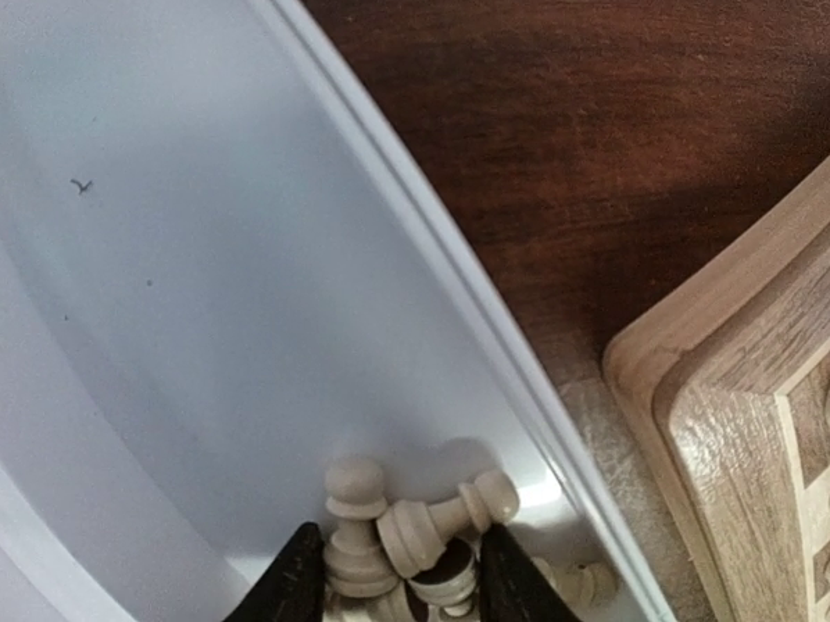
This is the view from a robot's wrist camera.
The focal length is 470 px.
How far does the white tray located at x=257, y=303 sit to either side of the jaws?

2.8 cm left

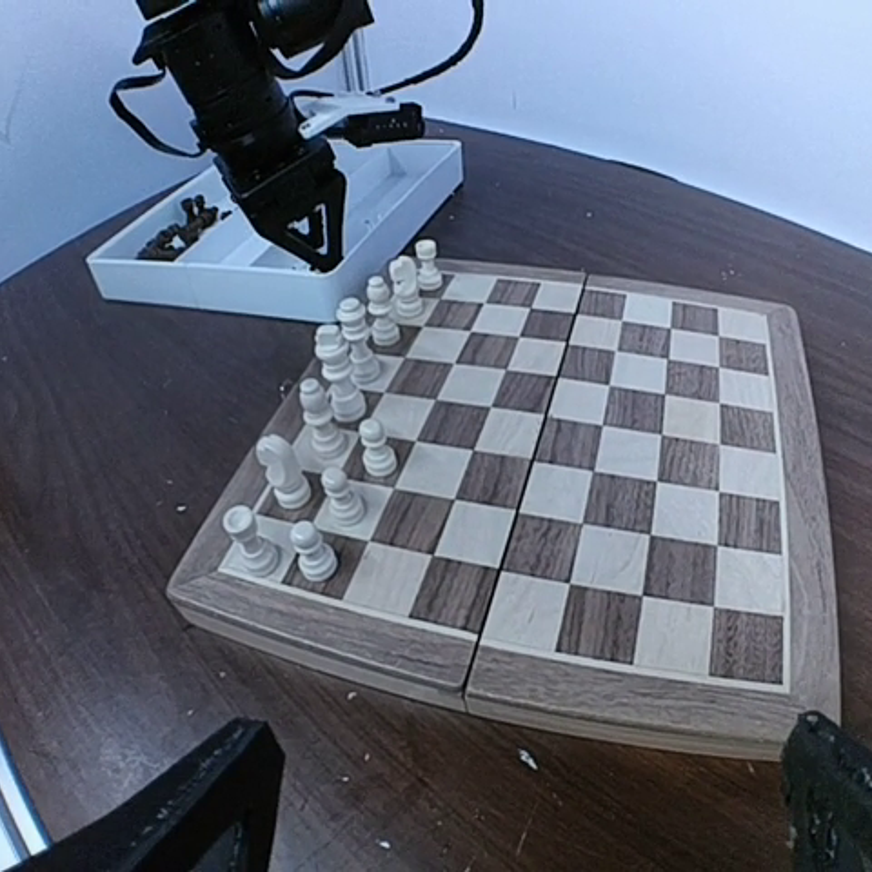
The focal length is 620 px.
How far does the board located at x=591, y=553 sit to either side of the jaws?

2.8 cm right

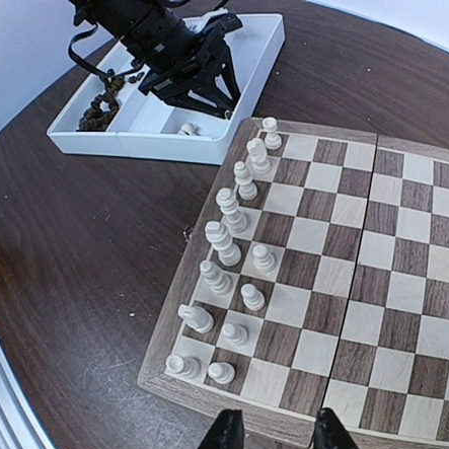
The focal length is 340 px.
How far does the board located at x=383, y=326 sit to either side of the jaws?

8.2 cm right

